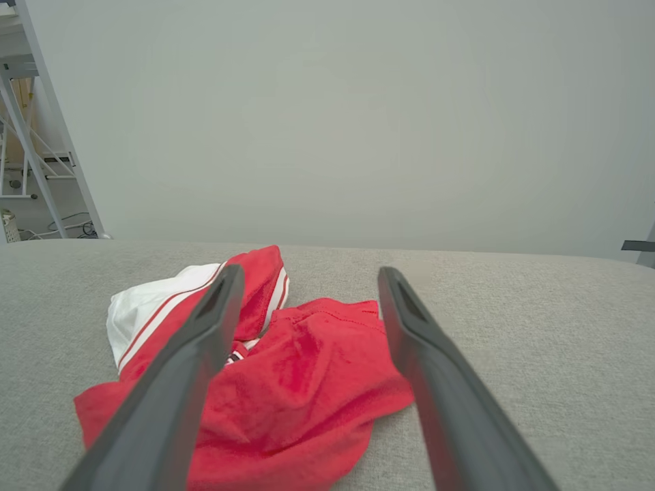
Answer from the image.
Looking through the camera, the T-shirt located at (299, 381) is about 19.6 centimeters away.
Of the spot at pixel (532, 434) and the spot at pixel (588, 270), the one sitting further away is the spot at pixel (588, 270).
The distance from the camera to the spot at pixel (577, 26) comes out to 49.3 centimeters.
The spot at pixel (443, 417) has a depth from the camera of 6.4 centimeters.
